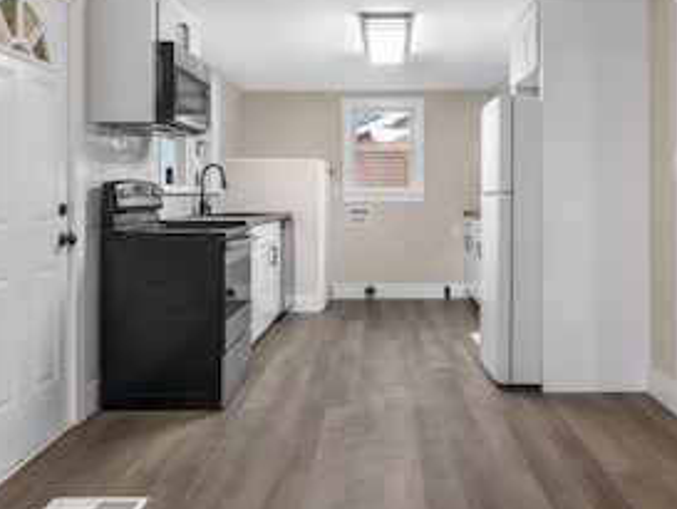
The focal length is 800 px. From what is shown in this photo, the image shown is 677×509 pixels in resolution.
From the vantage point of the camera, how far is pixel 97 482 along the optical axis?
126 inches

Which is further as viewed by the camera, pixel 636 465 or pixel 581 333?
pixel 581 333

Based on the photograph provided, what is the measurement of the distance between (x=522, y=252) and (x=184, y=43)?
229cm

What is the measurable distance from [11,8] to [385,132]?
563 cm

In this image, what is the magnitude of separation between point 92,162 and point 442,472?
2.32 m

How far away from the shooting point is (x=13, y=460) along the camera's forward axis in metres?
3.37

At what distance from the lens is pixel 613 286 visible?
4412mm

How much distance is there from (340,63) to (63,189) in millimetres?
3366

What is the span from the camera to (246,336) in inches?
196

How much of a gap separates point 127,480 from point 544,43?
3023 millimetres

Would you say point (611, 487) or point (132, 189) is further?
point (132, 189)

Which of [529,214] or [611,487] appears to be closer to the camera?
[611,487]

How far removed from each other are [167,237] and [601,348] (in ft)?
8.02

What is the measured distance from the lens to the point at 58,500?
9.98ft

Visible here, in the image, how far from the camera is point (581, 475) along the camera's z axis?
3.17 metres

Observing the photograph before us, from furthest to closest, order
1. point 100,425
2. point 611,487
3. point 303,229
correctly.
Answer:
point 303,229
point 100,425
point 611,487

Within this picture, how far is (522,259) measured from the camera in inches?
176

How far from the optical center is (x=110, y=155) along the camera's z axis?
439cm

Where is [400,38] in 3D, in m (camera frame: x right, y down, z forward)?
(0.41, -1.42, 5.14)

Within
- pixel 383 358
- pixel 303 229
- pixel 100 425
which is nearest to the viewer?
pixel 100 425

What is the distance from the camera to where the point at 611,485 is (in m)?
3.06

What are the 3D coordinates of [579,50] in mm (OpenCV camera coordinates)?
(1341, -1135, 4316)

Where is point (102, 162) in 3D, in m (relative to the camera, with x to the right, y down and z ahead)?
(-1.24, -0.50, 4.29)
